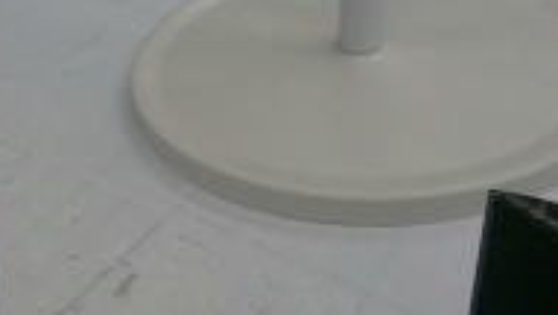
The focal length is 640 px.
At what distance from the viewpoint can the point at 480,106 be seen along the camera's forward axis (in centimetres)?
25.5

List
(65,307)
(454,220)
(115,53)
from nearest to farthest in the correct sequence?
(65,307)
(454,220)
(115,53)

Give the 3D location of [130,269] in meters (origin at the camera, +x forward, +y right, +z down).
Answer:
(0.208, -0.050, 0.038)

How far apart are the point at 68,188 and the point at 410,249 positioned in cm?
12.9

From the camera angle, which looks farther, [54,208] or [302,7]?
[302,7]

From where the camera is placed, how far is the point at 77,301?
196mm

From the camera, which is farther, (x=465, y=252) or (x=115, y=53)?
(x=115, y=53)

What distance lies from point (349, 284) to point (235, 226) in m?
0.045

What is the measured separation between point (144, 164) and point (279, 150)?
0.056m

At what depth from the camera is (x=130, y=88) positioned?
0.301 meters

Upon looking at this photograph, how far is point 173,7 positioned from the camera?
372mm

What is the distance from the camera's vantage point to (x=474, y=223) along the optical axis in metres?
0.223

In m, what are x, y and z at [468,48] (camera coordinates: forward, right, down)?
(0.290, 0.078, -0.046)

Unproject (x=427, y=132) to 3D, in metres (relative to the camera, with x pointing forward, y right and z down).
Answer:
(0.243, 0.052, -0.008)

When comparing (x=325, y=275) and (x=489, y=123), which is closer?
(x=325, y=275)

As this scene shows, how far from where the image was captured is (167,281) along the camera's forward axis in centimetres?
20.3

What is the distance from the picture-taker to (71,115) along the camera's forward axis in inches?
11.23

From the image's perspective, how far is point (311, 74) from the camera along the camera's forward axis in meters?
0.281

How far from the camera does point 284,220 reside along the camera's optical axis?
22.6 centimetres

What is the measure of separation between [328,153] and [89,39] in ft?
0.578

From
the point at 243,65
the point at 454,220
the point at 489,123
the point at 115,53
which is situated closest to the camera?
the point at 454,220

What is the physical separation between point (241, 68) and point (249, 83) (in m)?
0.013

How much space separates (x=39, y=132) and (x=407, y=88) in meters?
0.158
